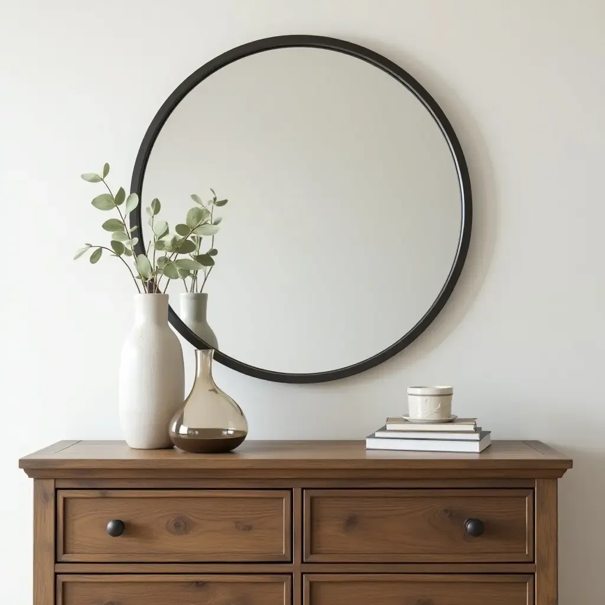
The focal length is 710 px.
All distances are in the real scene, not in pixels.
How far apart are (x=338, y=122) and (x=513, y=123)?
478 mm

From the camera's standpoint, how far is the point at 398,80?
193 cm

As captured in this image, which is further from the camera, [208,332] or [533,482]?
[208,332]

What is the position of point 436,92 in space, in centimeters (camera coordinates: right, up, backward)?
(37, 58, -194)

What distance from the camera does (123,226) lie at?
174 cm

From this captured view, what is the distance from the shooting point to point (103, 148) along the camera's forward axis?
1.97m

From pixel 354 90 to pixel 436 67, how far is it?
236 mm

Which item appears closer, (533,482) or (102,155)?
(533,482)

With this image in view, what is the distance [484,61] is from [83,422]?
4.86 feet

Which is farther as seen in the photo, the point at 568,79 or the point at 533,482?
the point at 568,79

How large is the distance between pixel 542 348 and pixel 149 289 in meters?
1.04

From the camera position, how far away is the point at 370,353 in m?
1.91

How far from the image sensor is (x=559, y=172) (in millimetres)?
1918

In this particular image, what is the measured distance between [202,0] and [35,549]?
1475 millimetres

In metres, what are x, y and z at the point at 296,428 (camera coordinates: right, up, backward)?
(-0.02, -0.34, -1.92)

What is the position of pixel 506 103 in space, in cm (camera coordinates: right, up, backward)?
(56, 55, -193)

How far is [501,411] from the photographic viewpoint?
6.24ft

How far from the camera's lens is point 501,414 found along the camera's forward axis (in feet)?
6.24

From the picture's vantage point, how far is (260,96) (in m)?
1.94

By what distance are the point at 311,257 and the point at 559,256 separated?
670mm

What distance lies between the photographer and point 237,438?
159 cm
